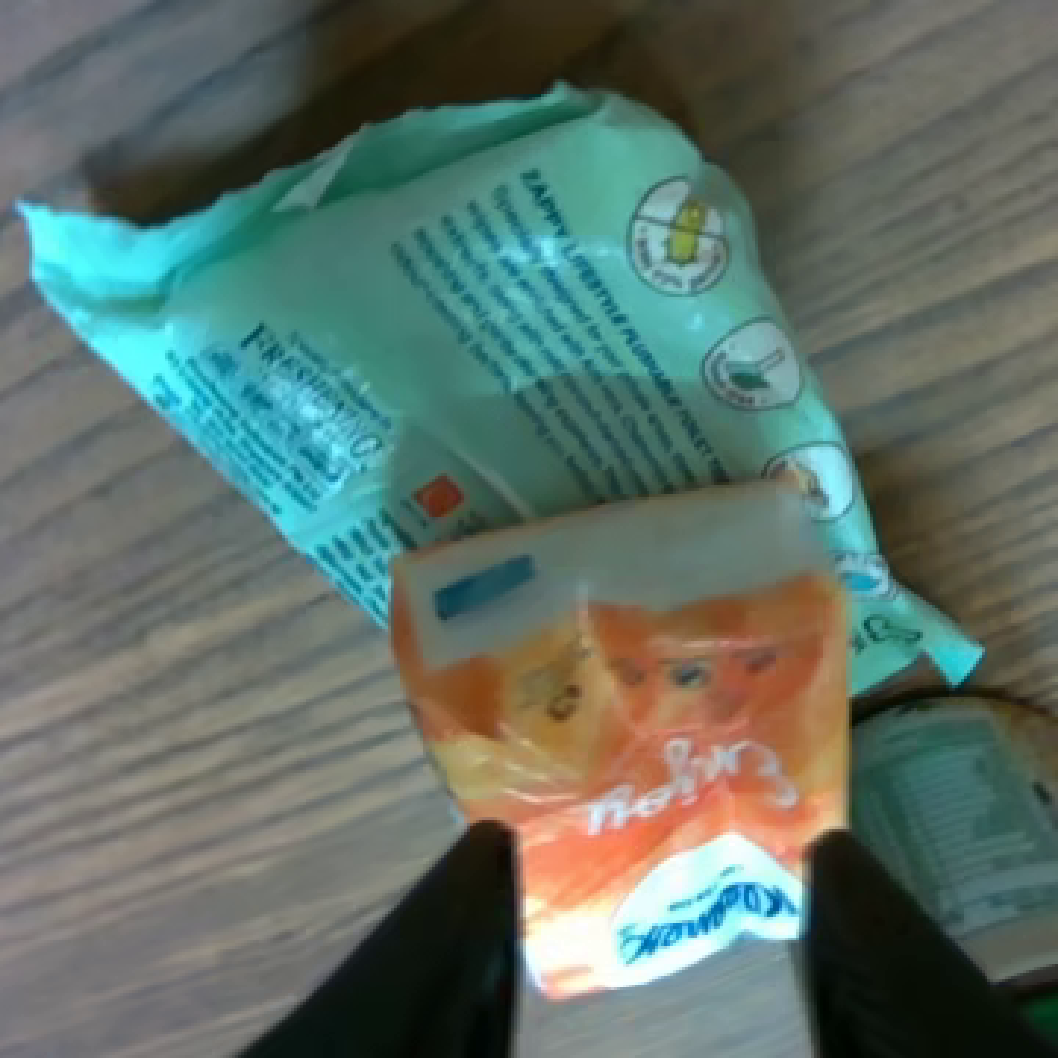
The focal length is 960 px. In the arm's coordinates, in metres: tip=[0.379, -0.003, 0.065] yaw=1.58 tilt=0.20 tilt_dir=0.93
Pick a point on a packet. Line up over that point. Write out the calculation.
Packet: at (618, 633)
Spot straight below the gripper: (644, 724)
Offset right in the picture ≈ -0.003 m
Offset up in the picture ≈ 0.012 m
Picture right, in the arm's axes = (cos(yaw), sin(yaw)) = (cos(1.58), sin(1.58)) = (-0.009, 1.000)
Picture up, in the arm's axes = (-sin(yaw), cos(yaw)) = (-1.000, -0.009)
Move = offset right × picture right + offset up × picture up = -0.003 × (-0.009, 1.000) + 0.012 × (-1.000, -0.009) = (-0.012, -0.003) m
Target = tip + move = (0.379, -0.003) + (-0.012, -0.003) = (0.367, -0.006) m
Length of the move = √((-0.012)² + (-0.003)²) = 0.012 m
Lined up before the move (within 0.02 m)? 0.012 < 0.02, so yes
